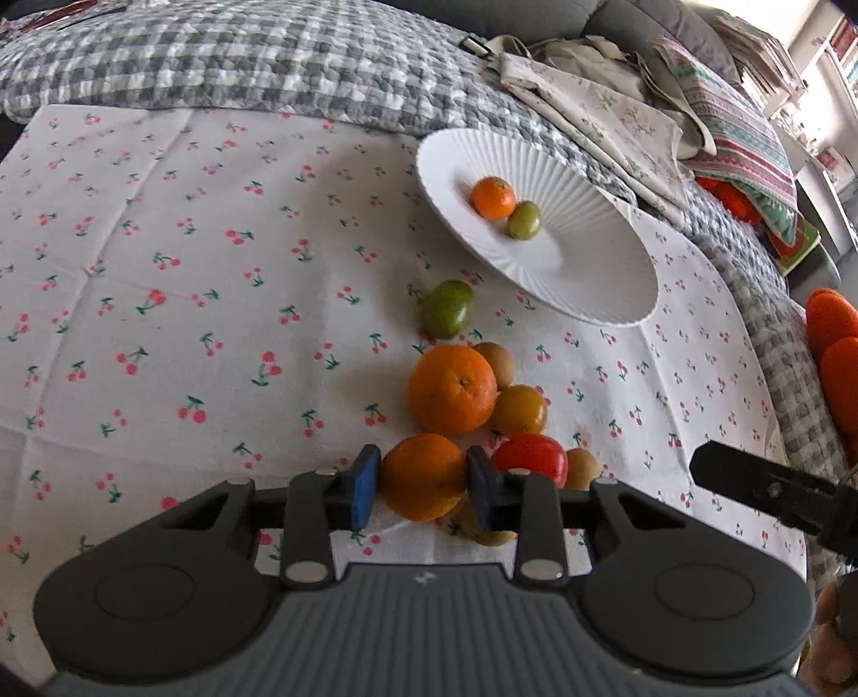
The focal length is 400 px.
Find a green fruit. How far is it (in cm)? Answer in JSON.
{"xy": [445, 311], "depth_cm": 21.5}
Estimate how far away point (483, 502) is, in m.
0.11
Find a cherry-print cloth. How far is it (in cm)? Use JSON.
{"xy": [213, 284], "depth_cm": 19.4}
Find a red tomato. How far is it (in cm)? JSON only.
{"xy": [529, 451], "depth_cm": 17.6}
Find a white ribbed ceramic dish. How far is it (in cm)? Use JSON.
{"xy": [588, 265], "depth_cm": 30.4}
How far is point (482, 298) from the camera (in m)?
0.26
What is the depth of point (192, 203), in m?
0.21
